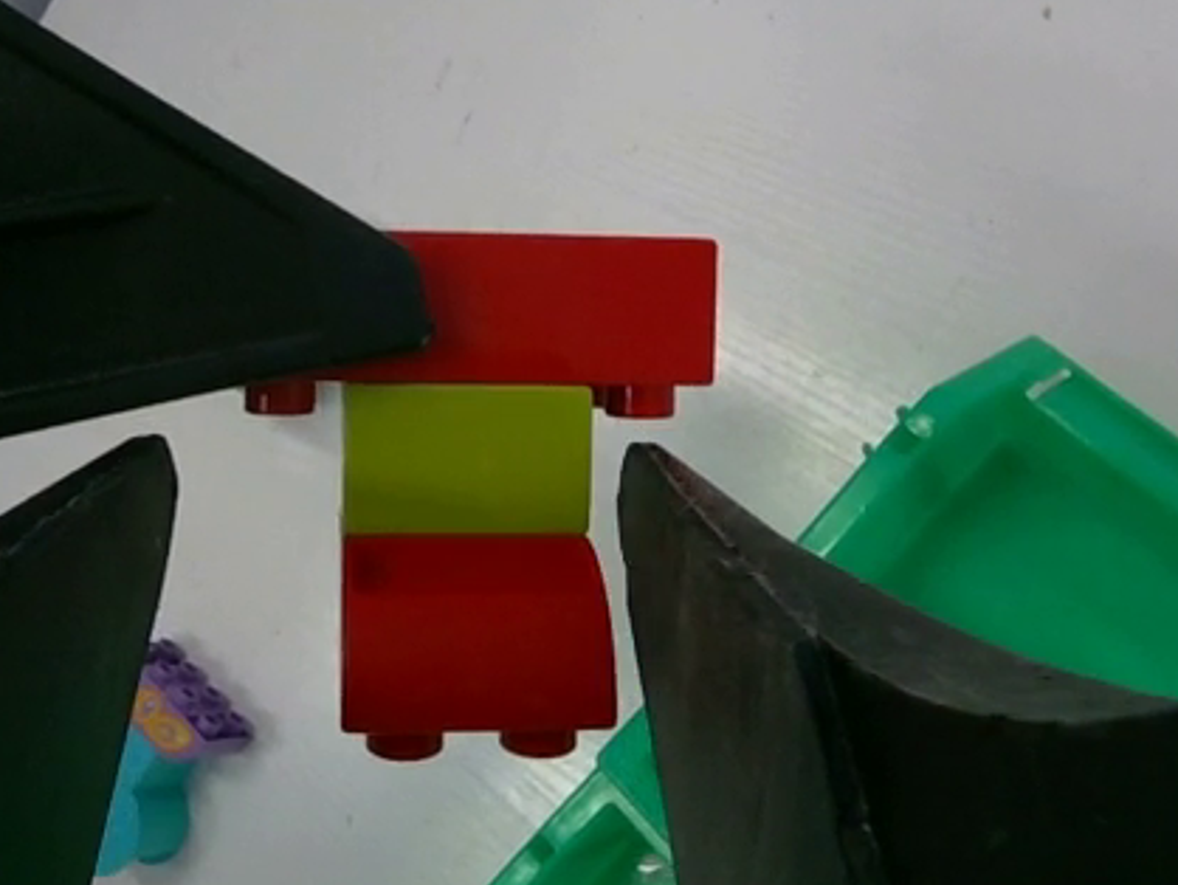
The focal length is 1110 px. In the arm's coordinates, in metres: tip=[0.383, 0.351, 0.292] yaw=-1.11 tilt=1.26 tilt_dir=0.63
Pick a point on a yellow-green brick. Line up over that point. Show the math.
Yellow-green brick: at (443, 460)
Where the gripper would land: (390, 468)
Error right in the image ≈ 0.013 m
Error up in the image ≈ -0.002 m
Image right, in the arm's axes = (cos(yaw), sin(yaw)) = (cos(-1.11), sin(-1.11)) = (0.445, -0.896)
Image up, in the arm's axes = (-sin(yaw), cos(yaw)) = (0.896, 0.445)
Move = error right · image right + error up · image up = 0.013 · (0.445, -0.896) + (-0.002) · (0.896, 0.445) = (0.004, -0.013) m
New position = tip + move = (0.383, 0.351) + (0.004, -0.013) = (0.387, 0.338) m
Length of the move = √(0.004² + (-0.013)²) = 0.014 m
Lined up before moving (within 0.02 m)? 0.014 < 0.02, so yes
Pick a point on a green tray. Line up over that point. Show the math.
Green tray: at (1024, 505)
Where the gripper would land: (390, 468)
Error right in the image ≈ 0.076 m
Error up in the image ≈ 0.034 m, ignoring height (the point only appears below the landing spot because of the viewpoint)
Image right, in the arm's axes = (cos(yaw), sin(yaw)) = (cos(-1.11), sin(-1.11)) = (0.445, -0.896)
Image up, in the arm's axes = (-sin(yaw), cos(yaw)) = (0.896, 0.445)
Move = error right · image right + error up · image up = 0.076 · (0.445, -0.896) + 0.034 · (0.896, 0.445) = (0.064, -0.053) m
New position = tip + move = (0.383, 0.351) + (0.064, -0.053) = (0.447, 0.298) m
Length of the move = √(0.064² + (-0.053)²) = 0.083 m
Lined up before moving (within 0.02 m)? 0.083 ≥ 0.02, so no
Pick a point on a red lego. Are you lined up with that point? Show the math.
Red lego: at (469, 632)
Where the gripper would land: (390, 468)
Error right in the image ≈ 0.016 m
Error up in the image ≈ -0.022 m
Image right, in the arm's axes = (cos(yaw), sin(yaw)) = (cos(-1.11), sin(-1.11)) = (0.445, -0.896)
Image up, in the arm's axes = (-sin(yaw), cos(yaw)) = (0.896, 0.445)
Move = error right · image right + error up · image up = 0.016 · (0.445, -0.896) + (-0.022) · (0.896, 0.445) = (-0.013, -0.024) m
New position = tip + move = (0.383, 0.351) + (-0.013, -0.024) = (0.370, 0.327) m
Length of the move = √((-0.013)² + (-0.024)²) = 0.027 m
Lined up (within 0.02 m)? 0.027 ≥ 0.02, so no
